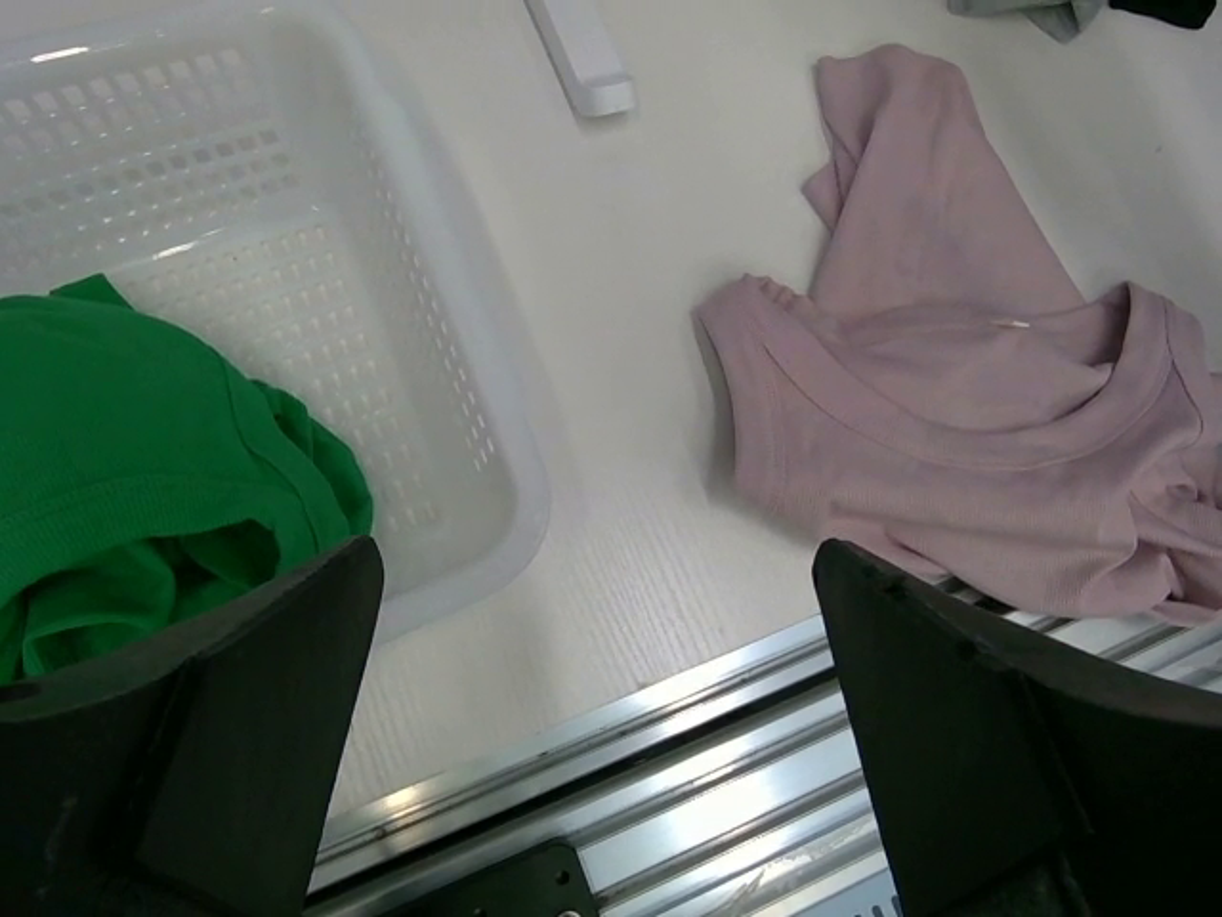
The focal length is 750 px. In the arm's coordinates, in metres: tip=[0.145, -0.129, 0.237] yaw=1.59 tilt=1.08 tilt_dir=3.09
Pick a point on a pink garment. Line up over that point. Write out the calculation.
Pink garment: pixel (948, 415)
Going straight down, the gripper lands at: (544, 597)
Gap right in the image ≈ 0.204 m
Gap up in the image ≈ 0.095 m
Image right, in the arm's axes = (cos(yaw), sin(yaw)) = (cos(1.59), sin(1.59)) = (-0.019, 1.000)
Image up, in the arm's axes = (-sin(yaw), cos(yaw)) = (-1.000, -0.019)
Move = gap right × image right + gap up × image up = 0.204 × (-0.019, 1.000) + 0.095 × (-1.000, -0.019) = (-0.099, 0.202) m
Goal = tip + move = (0.145, -0.129) + (-0.099, 0.202) = (0.046, 0.073) m
Distance to move = √((-0.099)² + 0.202²) = 0.225 m
Lined up to begin with (within 0.02 m)? 0.225 ≥ 0.02, so no
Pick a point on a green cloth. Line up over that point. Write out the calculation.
Green cloth: pixel (167, 482)
Going straight down, the gripper lands at: (544, 597)
Gap right in the image ≈ -0.143 m
Gap up in the image ≈ 0.036 m
Image right, in the arm's axes = (cos(yaw), sin(yaw)) = (cos(1.59), sin(1.59)) = (-0.019, 1.000)
Image up, in the arm's axes = (-sin(yaw), cos(yaw)) = (-1.000, -0.019)
Move = gap right × image right + gap up × image up = -0.143 × (-0.019, 1.000) + 0.036 × (-1.000, -0.019) = (-0.033, -0.144) m
Goal = tip + move = (0.145, -0.129) + (-0.033, -0.144) = (0.112, -0.273) m
Distance to move = √((-0.033)² + (-0.144)²) = 0.148 m
Lined up to begin with (within 0.02 m)? 0.148 ≥ 0.02, so no
